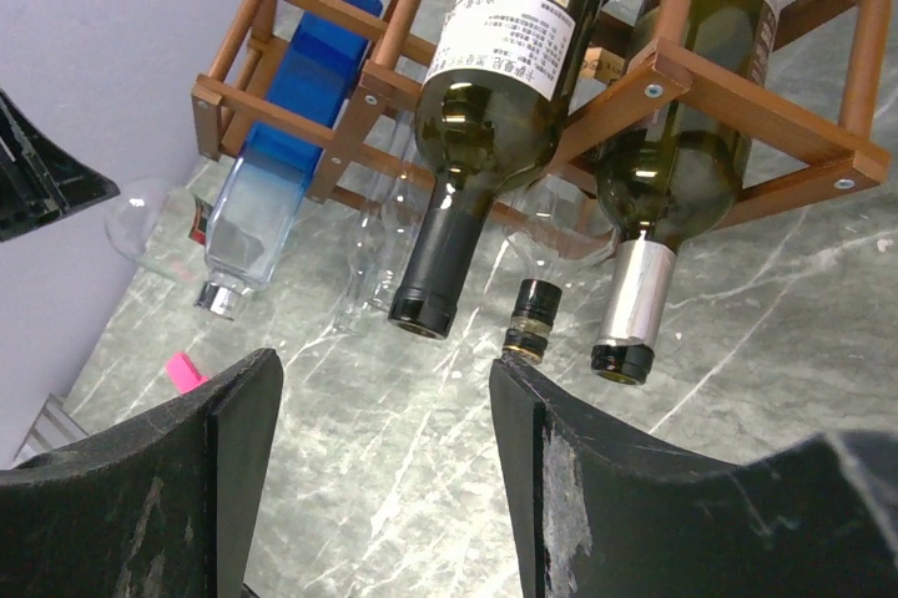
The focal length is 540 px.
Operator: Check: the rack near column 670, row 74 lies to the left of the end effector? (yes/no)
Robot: No.
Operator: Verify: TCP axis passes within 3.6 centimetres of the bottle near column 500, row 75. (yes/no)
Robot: No.
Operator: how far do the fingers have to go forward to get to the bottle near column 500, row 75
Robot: 14.9 centimetres.
